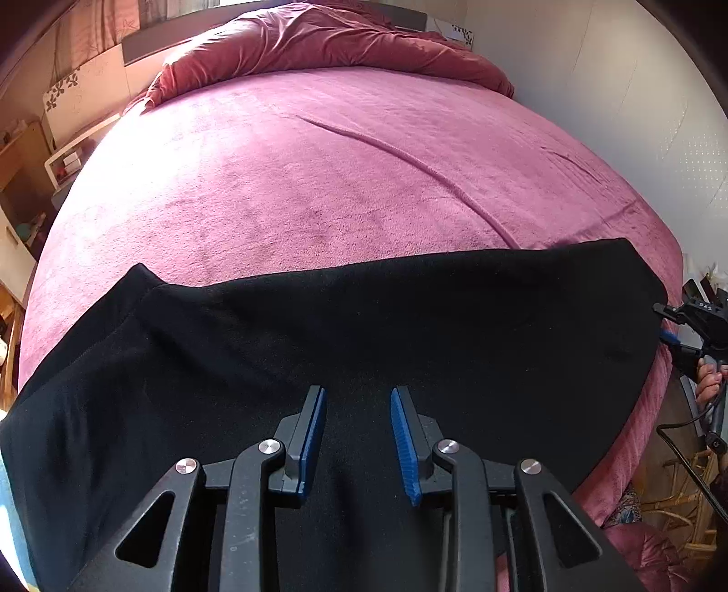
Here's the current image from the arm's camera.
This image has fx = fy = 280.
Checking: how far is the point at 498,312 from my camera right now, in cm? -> Depth: 18.7 centimetres.
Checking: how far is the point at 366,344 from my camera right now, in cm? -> Depth: 16.5 centimetres.
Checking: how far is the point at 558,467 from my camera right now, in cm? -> Depth: 13.3 centimetres.
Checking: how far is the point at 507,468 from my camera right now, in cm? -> Depth: 6.8 centimetres.
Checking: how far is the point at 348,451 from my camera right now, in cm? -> Depth: 13.5 centimetres.
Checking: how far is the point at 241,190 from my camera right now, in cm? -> Depth: 24.1 centimetres.
